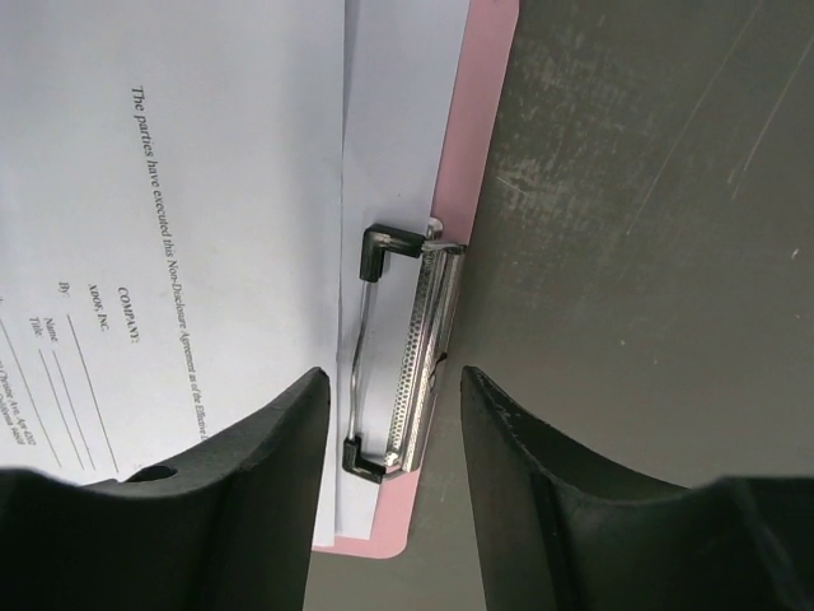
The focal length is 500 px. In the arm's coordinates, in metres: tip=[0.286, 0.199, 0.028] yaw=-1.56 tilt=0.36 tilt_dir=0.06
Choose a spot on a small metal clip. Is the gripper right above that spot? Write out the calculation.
Small metal clip: pixel (426, 345)
Spot straight below the gripper: (395, 352)
Error right in the picture ≈ 0.009 m
Error up in the picture ≈ 0.003 m
Picture right, in the arm's axes = (cos(yaw), sin(yaw)) = (cos(-1.56), sin(-1.56)) = (0.011, -1.000)
Picture up, in the arm's axes = (-sin(yaw), cos(yaw)) = (1.000, 0.011)
Move = error right * picture right + error up * picture up = 0.009 * (0.011, -1.000) + 0.003 * (1.000, 0.011) = (0.003, -0.009) m
Target = tip + move = (0.286, 0.199) + (0.003, -0.009) = (0.289, 0.190) m
Length of the move = sqrt(0.003^2 + (-0.009)^2) = 0.009 m
Lined up (within 0.02 m)? 0.009 < 0.02, so yes
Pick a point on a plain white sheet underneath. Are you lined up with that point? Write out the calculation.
Plain white sheet underneath: pixel (397, 113)
Spot straight below the gripper: (395, 352)
Error right in the picture ≈ 0.000 m
Error up in the picture ≈ 0.073 m
Picture right, in the arm's axes = (cos(yaw), sin(yaw)) = (cos(-1.56), sin(-1.56)) = (0.011, -1.000)
Picture up, in the arm's axes = (-sin(yaw), cos(yaw)) = (1.000, 0.011)
Move = error right * picture right + error up * picture up = 0.000 * (0.011, -1.000) + 0.073 * (1.000, 0.011) = (0.073, 0.001) m
Target = tip + move = (0.286, 0.199) + (0.073, 0.001) = (0.359, 0.200) m
Length of the move = sqrt(0.073^2 + 0.001^2) = 0.073 m
Lined up (within 0.02 m)? 0.073 >= 0.02, so no
